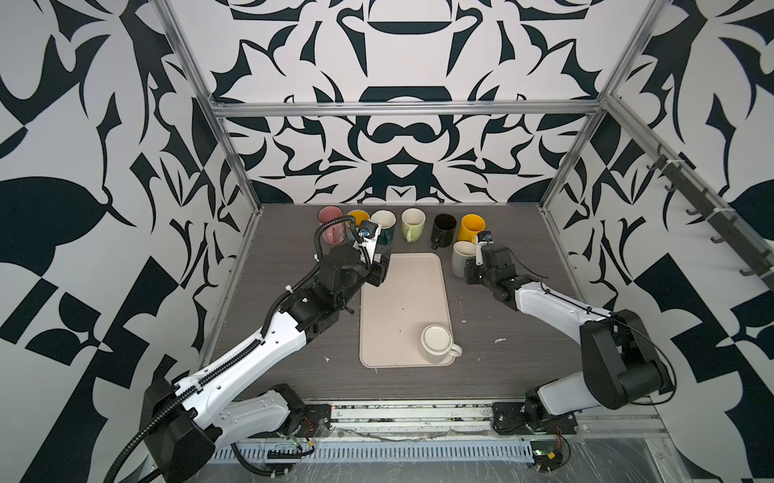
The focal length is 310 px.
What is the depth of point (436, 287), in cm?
98.5
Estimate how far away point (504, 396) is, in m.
0.79
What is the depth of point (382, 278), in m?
0.68
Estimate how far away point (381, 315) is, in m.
0.93
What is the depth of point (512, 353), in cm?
86.0
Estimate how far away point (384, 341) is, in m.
0.87
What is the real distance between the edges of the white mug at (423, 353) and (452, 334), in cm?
9.3
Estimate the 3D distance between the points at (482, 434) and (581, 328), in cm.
43.0
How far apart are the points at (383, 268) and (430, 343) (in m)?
0.29
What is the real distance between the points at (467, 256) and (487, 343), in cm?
25.6
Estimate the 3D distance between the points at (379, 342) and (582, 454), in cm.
54.4
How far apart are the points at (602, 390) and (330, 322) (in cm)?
44.3
